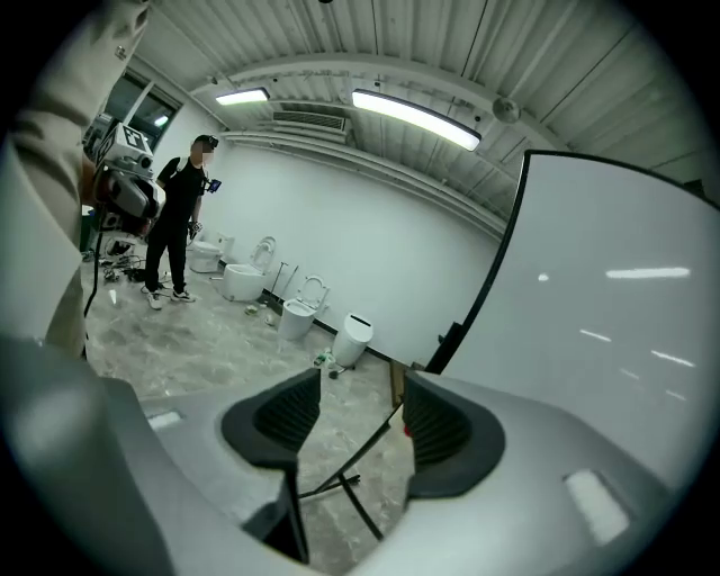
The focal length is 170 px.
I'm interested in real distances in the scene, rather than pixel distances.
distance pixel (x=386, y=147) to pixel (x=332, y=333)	2.96 m.
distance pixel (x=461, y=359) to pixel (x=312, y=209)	2.78 m.
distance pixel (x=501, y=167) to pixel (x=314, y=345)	3.13 m.
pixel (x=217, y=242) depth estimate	2.35 m.
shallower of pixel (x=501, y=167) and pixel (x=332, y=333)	Pixel (x=501, y=167).
